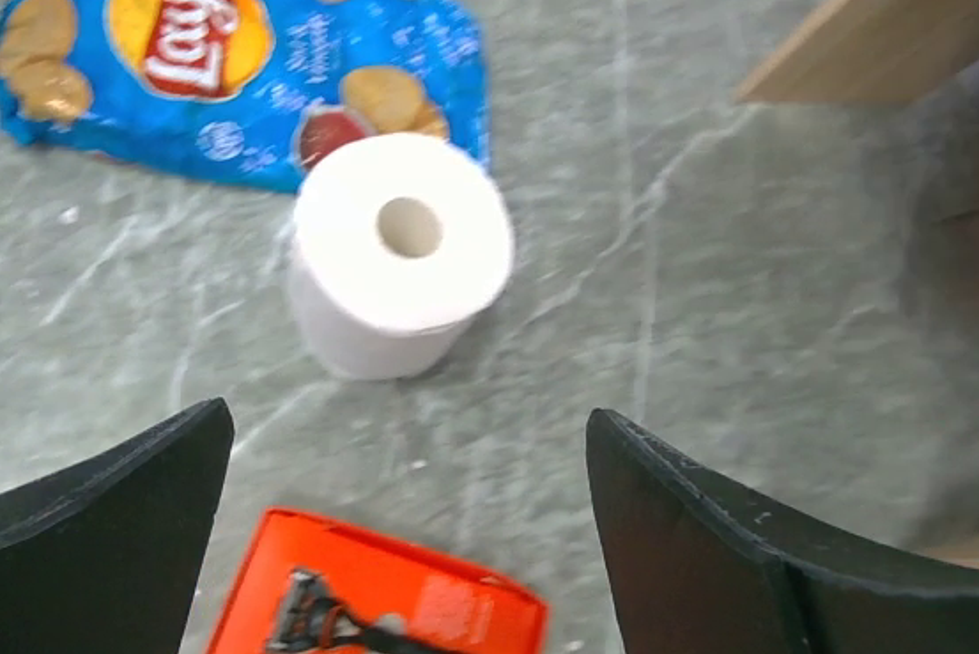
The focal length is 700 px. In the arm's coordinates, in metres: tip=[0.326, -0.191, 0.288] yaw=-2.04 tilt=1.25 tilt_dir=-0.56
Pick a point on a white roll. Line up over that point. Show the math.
White roll: at (402, 254)
Where the gripper would land: (294, 528)
Gap right in the picture ~ 0.039 m
Gap up in the picture ~ 0.138 m
Picture right, in the arm's axes = (cos(yaw), sin(yaw)) = (cos(-2.04), sin(-2.04)) = (-0.452, -0.892)
Picture up, in the arm's axes = (-sin(yaw), cos(yaw)) = (0.892, -0.452)
Move = gap right * picture right + gap up * picture up = 0.039 * (-0.452, -0.892) + 0.138 * (0.892, -0.452) = (0.105, -0.097) m
New position = tip + move = (0.326, -0.191) + (0.105, -0.097) = (0.431, -0.288) m
Length of the move = sqrt(0.105**2 + (-0.097)**2) = 0.143 m
Already lined up (within 0.02 m)? 0.143 >= 0.02, so no
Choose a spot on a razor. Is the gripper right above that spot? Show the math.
Razor: at (316, 619)
Where the gripper would land: (294, 528)
Gap right in the picture ~ 0.015 m
Gap up in the picture ~ -0.046 m
Picture right, in the arm's axes = (cos(yaw), sin(yaw)) = (cos(-2.04), sin(-2.04)) = (-0.452, -0.892)
Picture up, in the arm's axes = (-sin(yaw), cos(yaw)) = (0.892, -0.452)
Move = gap right * picture right + gap up * picture up = 0.015 * (-0.452, -0.892) + (-0.046) * (0.892, -0.452) = (-0.048, 0.007) m
New position = tip + move = (0.326, -0.191) + (-0.048, 0.007) = (0.278, -0.184) m
Length of the move = sqrt((-0.048)**2 + 0.007**2) = 0.049 m
Lined up (within 0.02 m)? 0.049 >= 0.02, so no
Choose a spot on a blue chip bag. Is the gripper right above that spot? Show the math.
Blue chip bag: at (174, 59)
Where the gripper would land: (294, 528)
Gap right in the picture ~ -0.099 m
Gap up in the picture ~ 0.267 m
Picture right, in the arm's axes = (cos(yaw), sin(yaw)) = (cos(-2.04), sin(-2.04)) = (-0.452, -0.892)
Picture up, in the arm's axes = (-sin(yaw), cos(yaw)) = (0.892, -0.452)
Move = gap right * picture right + gap up * picture up = -0.099 * (-0.452, -0.892) + 0.267 * (0.892, -0.452) = (0.283, -0.032) m
New position = tip + move = (0.326, -0.191) + (0.283, -0.032) = (0.609, -0.223) m
Length of the move = sqrt(0.283**2 + (-0.032)**2) = 0.285 m
Lined up (within 0.02 m)? 0.285 >= 0.02, so no
